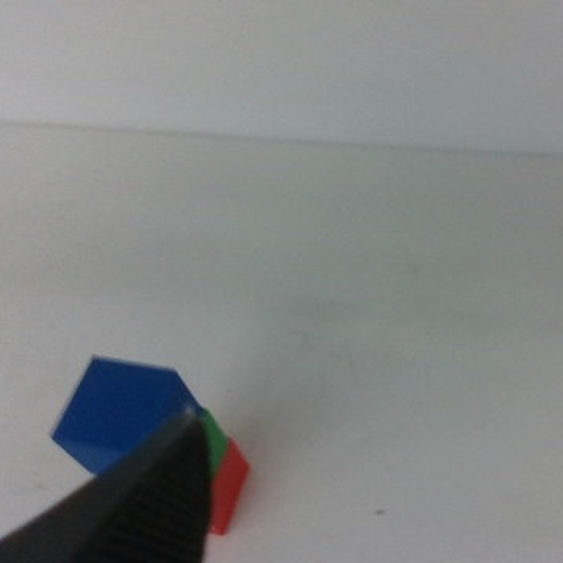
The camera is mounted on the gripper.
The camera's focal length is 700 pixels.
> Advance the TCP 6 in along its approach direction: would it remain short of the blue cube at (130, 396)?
Yes
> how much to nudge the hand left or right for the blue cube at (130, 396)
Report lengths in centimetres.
left: 13.0
